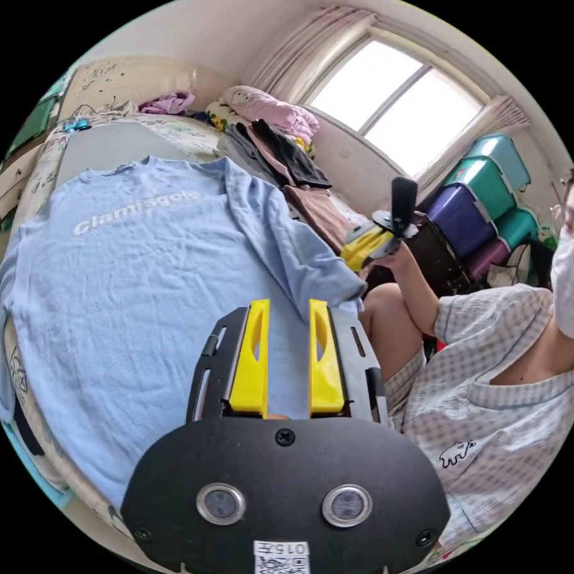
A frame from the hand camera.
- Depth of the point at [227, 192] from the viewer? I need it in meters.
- 0.366 meters.
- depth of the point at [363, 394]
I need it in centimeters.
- 6.0 centimeters.
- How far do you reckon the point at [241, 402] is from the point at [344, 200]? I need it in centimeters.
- 156.5 centimeters.
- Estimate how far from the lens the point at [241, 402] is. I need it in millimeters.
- 58 millimeters.
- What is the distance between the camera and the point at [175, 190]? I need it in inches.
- 11.9 inches.
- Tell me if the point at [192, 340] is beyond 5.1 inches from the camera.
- Yes.
